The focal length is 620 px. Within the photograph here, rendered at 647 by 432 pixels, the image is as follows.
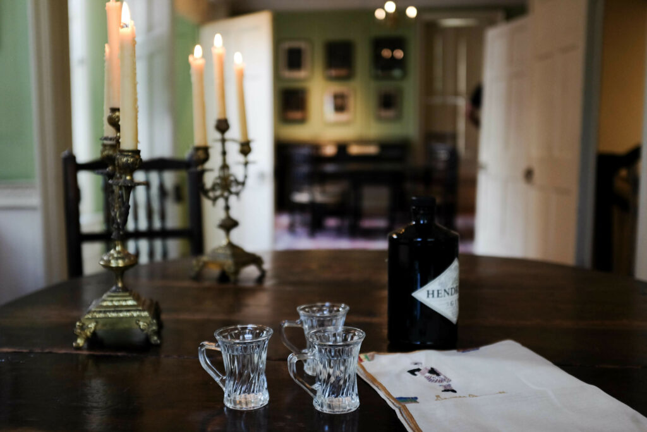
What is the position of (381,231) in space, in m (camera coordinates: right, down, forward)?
(0.68, 0.18, 7.23)

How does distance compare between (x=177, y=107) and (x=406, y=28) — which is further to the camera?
(x=406, y=28)

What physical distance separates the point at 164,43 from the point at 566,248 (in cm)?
296

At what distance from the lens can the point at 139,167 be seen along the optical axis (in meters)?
1.01

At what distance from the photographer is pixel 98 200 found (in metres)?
4.06

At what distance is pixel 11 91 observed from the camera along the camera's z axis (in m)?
2.68

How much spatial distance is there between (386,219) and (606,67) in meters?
4.26

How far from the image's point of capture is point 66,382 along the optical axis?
884 mm

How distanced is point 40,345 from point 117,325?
0.43 feet

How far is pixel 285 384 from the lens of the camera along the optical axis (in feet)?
2.86

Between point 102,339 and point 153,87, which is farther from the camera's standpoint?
point 153,87

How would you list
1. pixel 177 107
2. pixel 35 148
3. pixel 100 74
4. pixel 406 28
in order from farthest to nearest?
pixel 406 28 > pixel 177 107 > pixel 100 74 > pixel 35 148

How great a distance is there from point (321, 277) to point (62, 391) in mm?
856

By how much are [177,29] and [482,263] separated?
149 inches

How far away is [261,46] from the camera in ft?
15.8

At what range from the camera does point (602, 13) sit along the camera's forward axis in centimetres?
331

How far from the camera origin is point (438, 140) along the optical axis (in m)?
9.05

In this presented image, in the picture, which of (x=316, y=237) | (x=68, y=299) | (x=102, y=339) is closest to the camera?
(x=102, y=339)

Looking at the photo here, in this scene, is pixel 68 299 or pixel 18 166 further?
pixel 18 166

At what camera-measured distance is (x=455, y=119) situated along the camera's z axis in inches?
356

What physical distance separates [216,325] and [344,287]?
42 centimetres

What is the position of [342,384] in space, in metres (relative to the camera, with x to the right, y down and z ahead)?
(0.02, 0.21, 0.77)

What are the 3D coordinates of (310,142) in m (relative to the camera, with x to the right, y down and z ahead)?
(-0.18, -1.04, 8.86)
